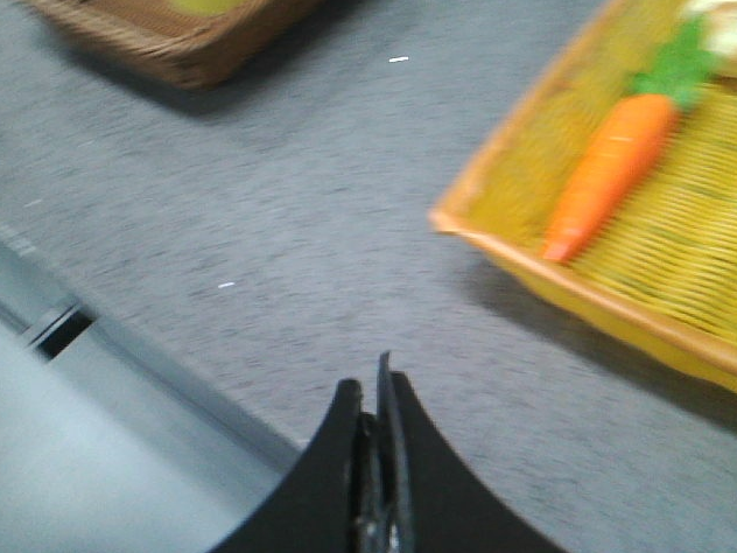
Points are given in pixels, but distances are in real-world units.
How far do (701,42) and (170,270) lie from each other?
1.177ft

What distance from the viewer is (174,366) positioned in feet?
1.087

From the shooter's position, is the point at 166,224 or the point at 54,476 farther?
the point at 54,476

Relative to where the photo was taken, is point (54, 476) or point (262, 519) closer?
point (262, 519)

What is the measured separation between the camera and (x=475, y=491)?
75 mm

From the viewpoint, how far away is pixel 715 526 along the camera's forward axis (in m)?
0.257

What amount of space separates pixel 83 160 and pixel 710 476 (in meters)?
0.433

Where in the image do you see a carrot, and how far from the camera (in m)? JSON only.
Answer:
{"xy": [610, 174], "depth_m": 0.335}

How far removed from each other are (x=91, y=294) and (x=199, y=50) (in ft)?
0.579

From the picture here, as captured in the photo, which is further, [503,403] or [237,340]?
[237,340]

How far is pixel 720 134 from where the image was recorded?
0.387 meters

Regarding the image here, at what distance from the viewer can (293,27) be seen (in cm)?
50.7

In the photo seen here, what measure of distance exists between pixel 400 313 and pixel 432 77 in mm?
222

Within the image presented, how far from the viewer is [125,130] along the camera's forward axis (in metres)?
0.436

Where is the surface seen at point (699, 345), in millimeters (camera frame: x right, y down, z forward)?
(133, 28, 235)

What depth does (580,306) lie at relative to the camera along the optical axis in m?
0.270

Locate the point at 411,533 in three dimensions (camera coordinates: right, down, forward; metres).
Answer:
(0.005, 0.029, 0.066)

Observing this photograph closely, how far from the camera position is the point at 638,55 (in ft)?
1.306
